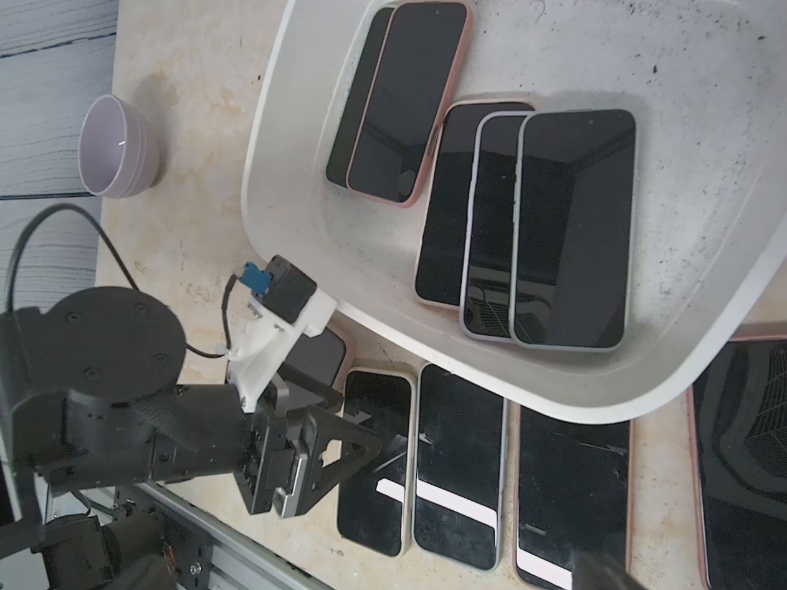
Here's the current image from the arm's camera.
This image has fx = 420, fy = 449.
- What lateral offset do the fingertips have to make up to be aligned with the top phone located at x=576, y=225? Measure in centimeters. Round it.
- right: 14 centimeters
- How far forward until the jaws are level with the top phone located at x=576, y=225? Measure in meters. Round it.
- about 0.22 meters
